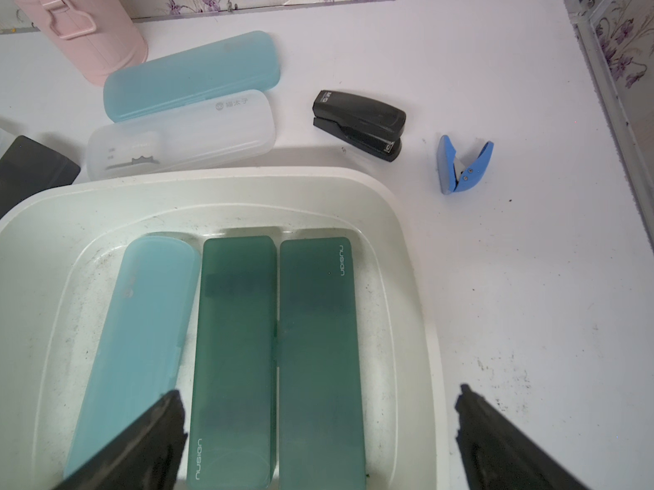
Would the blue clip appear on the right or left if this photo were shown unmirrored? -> right
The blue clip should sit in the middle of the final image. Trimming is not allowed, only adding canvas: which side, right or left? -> right
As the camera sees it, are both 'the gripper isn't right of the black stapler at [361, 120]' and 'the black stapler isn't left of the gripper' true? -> yes
